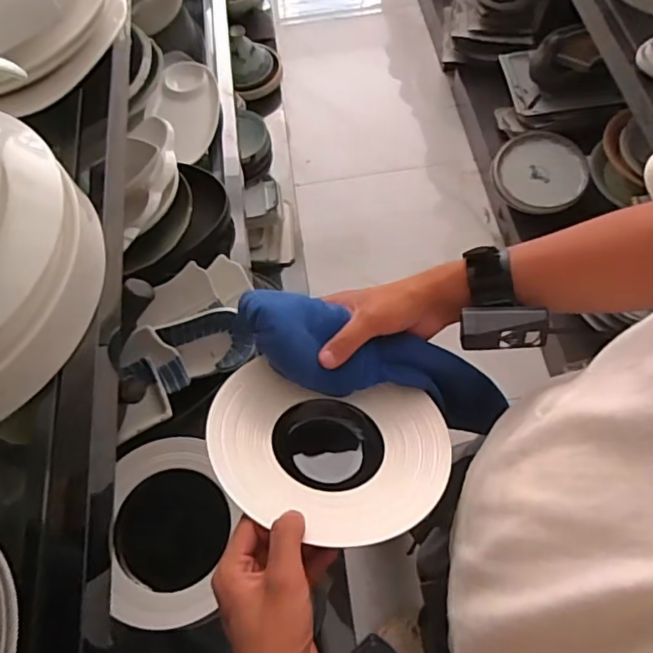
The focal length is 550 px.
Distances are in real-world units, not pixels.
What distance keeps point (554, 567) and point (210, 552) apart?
1.610 ft

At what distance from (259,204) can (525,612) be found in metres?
1.265

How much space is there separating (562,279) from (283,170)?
1.388 meters

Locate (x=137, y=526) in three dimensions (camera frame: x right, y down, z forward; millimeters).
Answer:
(-230, 244, 674)

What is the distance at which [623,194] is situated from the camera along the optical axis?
4.598 feet

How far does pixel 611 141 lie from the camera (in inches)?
57.27

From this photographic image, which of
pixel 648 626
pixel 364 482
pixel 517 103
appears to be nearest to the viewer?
pixel 648 626

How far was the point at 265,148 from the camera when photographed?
1.554 m

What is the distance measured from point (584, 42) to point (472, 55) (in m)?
0.375

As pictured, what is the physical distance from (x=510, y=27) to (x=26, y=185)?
1.696m

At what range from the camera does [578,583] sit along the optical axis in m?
0.265

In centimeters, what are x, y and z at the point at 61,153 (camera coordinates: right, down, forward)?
(-30.4, -19.8, 63.5)

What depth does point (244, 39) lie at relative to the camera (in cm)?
172.3

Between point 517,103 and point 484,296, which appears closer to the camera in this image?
point 484,296

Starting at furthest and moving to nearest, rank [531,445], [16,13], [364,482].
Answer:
[16,13] > [364,482] > [531,445]

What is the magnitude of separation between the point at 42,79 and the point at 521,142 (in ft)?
4.232

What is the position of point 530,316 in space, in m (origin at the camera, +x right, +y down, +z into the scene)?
(0.165, -0.008, 0.447)

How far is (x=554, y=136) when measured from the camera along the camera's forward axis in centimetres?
155.3

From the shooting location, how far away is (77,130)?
0.640m

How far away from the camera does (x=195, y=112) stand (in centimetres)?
110.6

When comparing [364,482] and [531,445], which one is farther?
[364,482]

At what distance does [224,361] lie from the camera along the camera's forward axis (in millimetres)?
789

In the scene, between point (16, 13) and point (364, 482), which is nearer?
point (364, 482)
